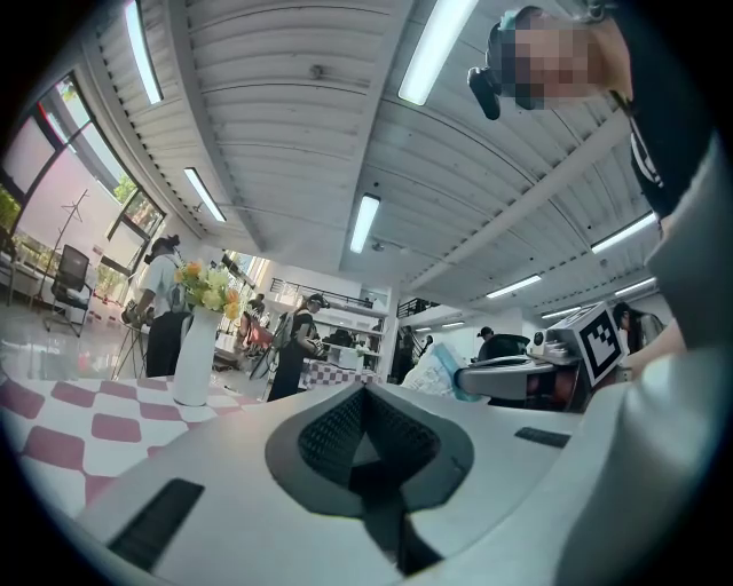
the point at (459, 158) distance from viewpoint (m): 1.4
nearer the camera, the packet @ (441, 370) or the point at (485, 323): packet @ (441, 370)
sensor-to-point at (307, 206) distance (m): 2.5
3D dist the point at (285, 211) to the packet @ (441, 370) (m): 3.2
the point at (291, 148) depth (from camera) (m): 1.6
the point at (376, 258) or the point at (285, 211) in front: point at (285, 211)
